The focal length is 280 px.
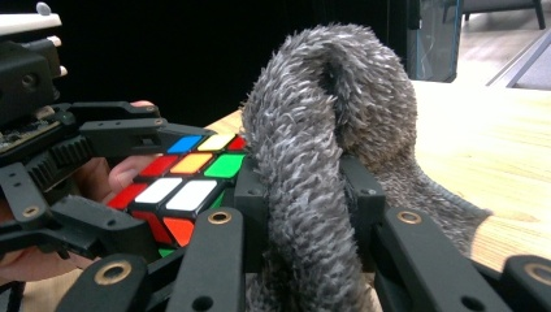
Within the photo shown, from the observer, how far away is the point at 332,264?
71 millimetres

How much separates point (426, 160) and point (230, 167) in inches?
10.26

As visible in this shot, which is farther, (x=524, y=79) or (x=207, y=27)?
(x=524, y=79)

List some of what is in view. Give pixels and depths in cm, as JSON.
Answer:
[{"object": "cube", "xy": [187, 181], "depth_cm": 11.3}, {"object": "cloth", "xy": [317, 181], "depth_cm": 7.6}]

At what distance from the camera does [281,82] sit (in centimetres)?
8.1

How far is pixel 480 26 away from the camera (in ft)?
9.085

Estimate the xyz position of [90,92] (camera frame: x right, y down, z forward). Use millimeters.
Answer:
(-574, -195, 873)

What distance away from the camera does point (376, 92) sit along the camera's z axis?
0.087 metres

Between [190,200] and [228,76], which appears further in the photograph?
[228,76]

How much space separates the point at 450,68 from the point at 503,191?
1793 mm

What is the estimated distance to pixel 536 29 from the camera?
7.639ft

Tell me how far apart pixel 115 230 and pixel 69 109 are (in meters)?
0.114

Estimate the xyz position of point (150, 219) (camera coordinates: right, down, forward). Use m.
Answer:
(-0.045, 0.023, 0.101)

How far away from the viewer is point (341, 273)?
7.1cm

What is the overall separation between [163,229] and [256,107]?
2.20 inches

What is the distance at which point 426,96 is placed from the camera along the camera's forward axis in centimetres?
42.7

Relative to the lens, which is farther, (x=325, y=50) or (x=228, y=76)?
(x=228, y=76)

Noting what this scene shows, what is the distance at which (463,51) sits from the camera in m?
2.317
